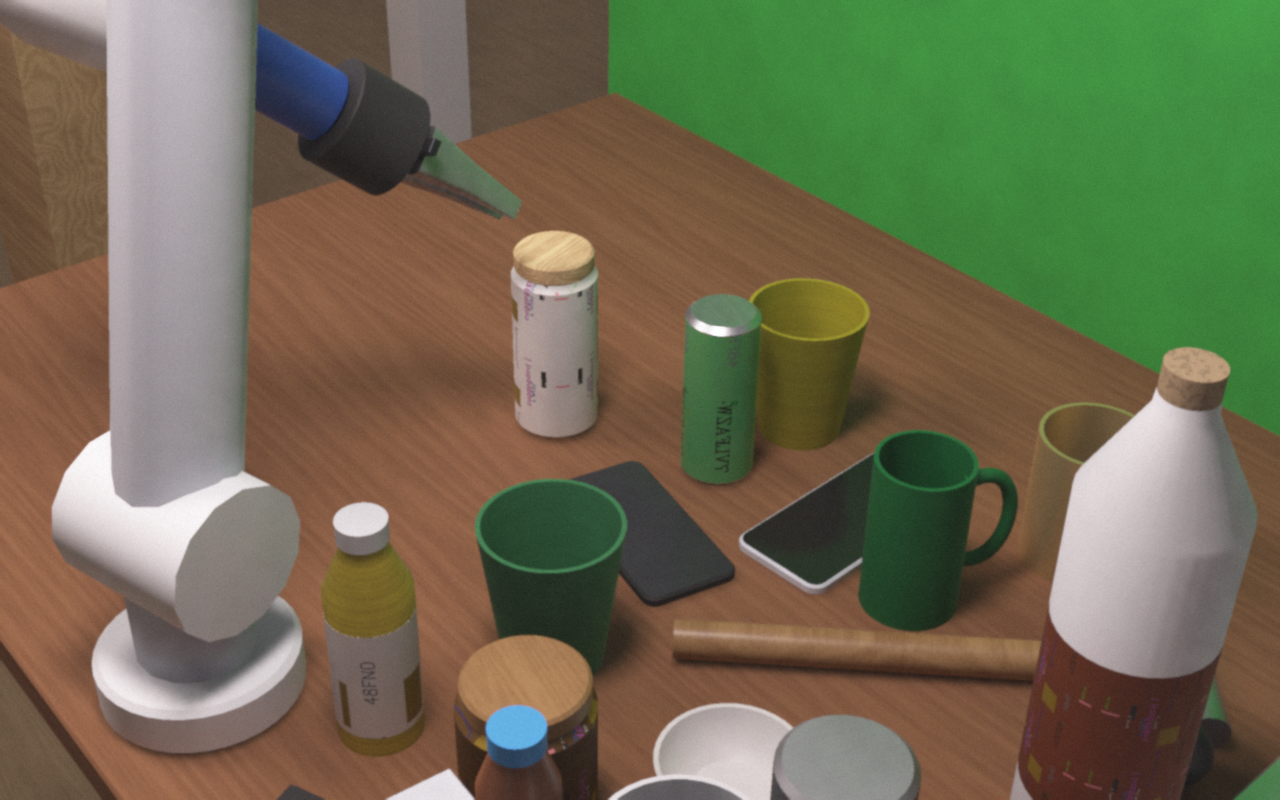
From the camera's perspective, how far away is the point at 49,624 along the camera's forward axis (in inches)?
42.32

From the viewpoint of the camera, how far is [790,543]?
1.141 meters

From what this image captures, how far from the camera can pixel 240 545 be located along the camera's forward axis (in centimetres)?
93.5

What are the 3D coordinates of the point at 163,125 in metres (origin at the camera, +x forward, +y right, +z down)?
(0.826, -0.236, -0.136)

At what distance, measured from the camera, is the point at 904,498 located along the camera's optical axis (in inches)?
40.39

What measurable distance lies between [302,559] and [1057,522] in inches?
19.92

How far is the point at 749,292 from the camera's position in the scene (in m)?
1.438

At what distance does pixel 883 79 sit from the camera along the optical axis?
4.809 ft

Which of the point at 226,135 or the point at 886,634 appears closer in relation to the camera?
the point at 226,135

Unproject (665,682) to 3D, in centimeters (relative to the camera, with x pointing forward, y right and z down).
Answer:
(103.9, 1.6, 17.6)

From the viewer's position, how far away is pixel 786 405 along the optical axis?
122.0cm

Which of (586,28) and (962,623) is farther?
(586,28)

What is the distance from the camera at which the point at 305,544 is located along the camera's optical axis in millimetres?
1146

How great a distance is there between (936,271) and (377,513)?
708mm

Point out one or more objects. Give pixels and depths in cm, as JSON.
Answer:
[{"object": "mug", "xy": [924, 528], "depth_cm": 103.3}, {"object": "bottle", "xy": [1140, 599], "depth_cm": 80.0}]

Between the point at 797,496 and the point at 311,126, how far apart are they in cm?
43.2

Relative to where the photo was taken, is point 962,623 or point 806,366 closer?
point 962,623

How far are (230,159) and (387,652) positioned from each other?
0.944 feet
